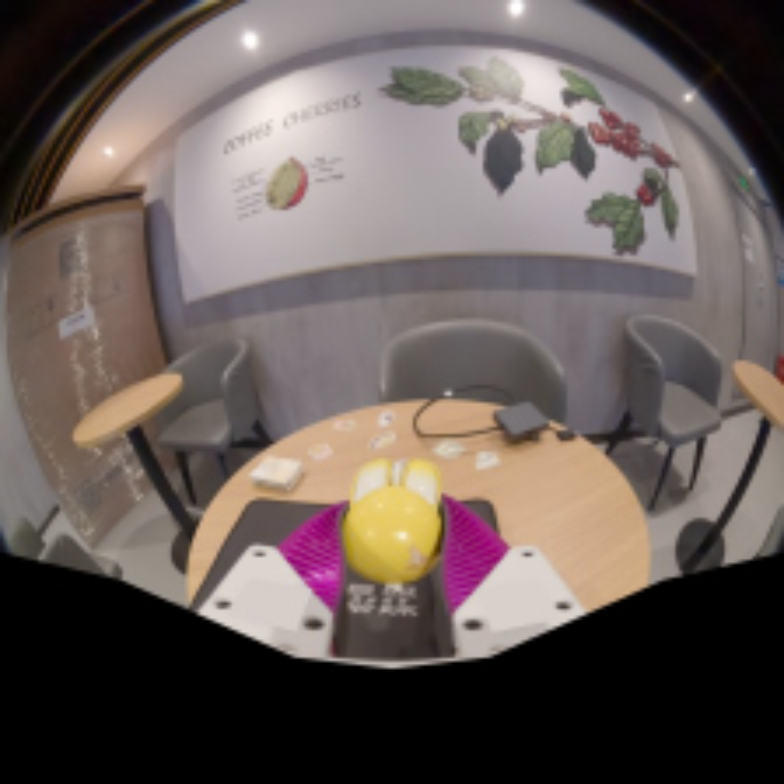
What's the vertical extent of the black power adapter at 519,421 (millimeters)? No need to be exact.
33 millimetres
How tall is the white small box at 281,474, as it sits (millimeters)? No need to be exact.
19 millimetres
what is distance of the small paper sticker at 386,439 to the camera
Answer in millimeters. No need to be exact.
467 millimetres
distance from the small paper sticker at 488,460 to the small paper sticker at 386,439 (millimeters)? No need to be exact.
158 millimetres
